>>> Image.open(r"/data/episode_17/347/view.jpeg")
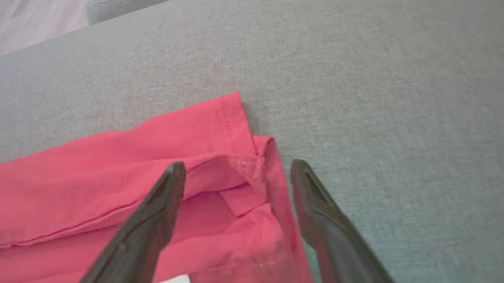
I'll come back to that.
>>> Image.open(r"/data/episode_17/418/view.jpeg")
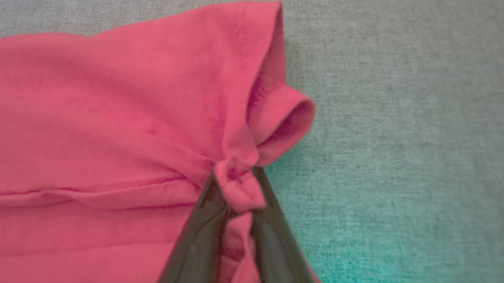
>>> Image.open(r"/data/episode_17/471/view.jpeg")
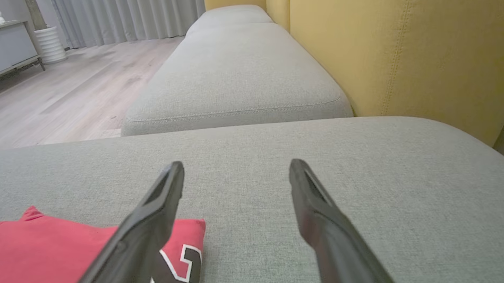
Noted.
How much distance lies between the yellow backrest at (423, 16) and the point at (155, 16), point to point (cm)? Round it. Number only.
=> 349
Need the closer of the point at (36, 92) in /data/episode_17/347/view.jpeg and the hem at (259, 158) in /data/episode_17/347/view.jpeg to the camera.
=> hem at (259, 158) in /data/episode_17/347/view.jpeg
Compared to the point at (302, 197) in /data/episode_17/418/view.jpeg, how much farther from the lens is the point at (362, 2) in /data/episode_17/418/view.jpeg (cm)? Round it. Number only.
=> 3
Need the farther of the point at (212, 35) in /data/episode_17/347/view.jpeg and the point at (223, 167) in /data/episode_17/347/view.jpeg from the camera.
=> point at (212, 35) in /data/episode_17/347/view.jpeg
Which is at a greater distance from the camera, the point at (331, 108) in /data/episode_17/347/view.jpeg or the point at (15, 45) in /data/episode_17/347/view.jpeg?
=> point at (15, 45) in /data/episode_17/347/view.jpeg
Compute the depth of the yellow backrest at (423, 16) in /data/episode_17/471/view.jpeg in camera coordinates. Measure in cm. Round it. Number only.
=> 47
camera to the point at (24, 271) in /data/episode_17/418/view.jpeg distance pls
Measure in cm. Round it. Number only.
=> 8
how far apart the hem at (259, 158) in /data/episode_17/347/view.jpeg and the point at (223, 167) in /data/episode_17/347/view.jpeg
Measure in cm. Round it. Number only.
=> 2
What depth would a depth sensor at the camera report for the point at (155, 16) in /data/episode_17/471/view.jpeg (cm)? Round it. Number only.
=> 328
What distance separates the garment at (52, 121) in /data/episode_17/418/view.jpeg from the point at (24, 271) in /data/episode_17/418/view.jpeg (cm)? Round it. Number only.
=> 6
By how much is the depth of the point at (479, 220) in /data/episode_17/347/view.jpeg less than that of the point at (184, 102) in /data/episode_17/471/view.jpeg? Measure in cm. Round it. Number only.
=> 47
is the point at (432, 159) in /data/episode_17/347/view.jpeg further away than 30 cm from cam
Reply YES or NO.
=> NO.
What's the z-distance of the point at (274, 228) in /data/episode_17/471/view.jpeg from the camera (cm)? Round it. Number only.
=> 24
